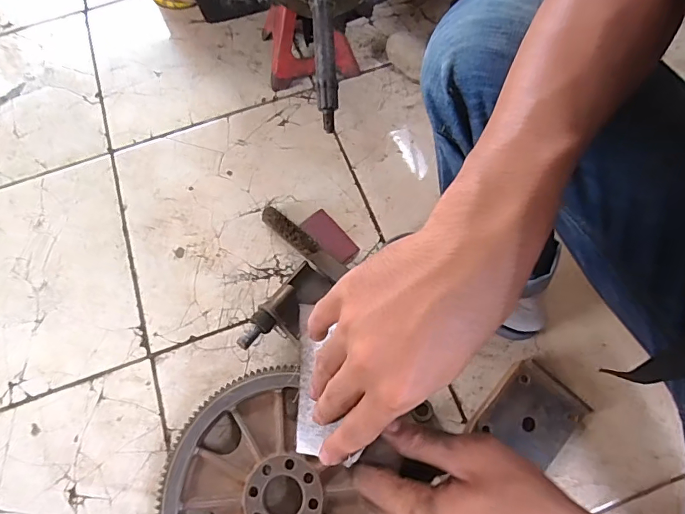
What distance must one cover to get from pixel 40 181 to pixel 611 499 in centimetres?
102.8

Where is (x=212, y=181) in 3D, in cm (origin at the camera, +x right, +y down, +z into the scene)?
(-23.4, -13.5, 79.7)

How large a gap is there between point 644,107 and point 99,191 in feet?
2.631

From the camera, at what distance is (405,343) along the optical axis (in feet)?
0.684

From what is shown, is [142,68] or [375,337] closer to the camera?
[375,337]

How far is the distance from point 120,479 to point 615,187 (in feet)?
2.263

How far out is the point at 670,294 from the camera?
375mm

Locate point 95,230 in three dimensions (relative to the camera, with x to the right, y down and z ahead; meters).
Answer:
(-0.425, -0.045, 0.757)

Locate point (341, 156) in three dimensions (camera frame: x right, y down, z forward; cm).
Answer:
(-0.2, -18.2, 80.6)

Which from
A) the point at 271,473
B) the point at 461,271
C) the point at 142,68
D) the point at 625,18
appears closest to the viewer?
the point at 461,271

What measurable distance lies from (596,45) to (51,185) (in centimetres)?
86.4

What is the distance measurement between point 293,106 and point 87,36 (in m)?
0.484

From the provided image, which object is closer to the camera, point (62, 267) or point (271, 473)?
point (271, 473)

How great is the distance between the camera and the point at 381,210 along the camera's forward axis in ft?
2.508

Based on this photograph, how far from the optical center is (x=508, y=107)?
22.9cm

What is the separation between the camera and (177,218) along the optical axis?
0.770 metres

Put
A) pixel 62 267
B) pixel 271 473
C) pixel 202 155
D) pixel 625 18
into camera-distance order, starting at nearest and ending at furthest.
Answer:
pixel 625 18 → pixel 271 473 → pixel 62 267 → pixel 202 155

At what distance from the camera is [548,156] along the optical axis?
8.36 inches

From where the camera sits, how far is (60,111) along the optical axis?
0.859 meters

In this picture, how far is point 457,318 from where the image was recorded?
20.7cm

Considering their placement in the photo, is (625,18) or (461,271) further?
(625,18)

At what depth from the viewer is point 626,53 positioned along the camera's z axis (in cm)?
23.9

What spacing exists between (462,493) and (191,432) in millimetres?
462
